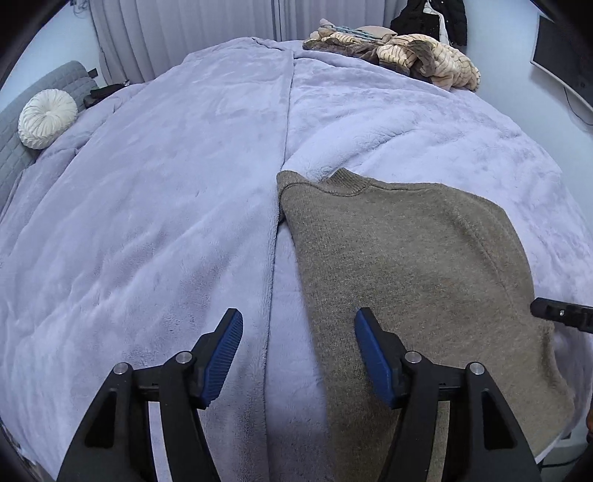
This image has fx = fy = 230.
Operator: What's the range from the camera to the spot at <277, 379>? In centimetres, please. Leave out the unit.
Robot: 13.7
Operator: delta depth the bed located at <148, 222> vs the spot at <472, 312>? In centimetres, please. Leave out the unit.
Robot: 8.9
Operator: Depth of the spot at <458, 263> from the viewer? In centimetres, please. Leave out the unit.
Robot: 14.0
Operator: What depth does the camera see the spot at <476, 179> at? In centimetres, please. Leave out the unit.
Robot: 24.9
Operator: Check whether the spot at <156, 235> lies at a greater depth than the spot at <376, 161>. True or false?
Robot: False
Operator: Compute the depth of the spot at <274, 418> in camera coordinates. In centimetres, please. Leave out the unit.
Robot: 12.1
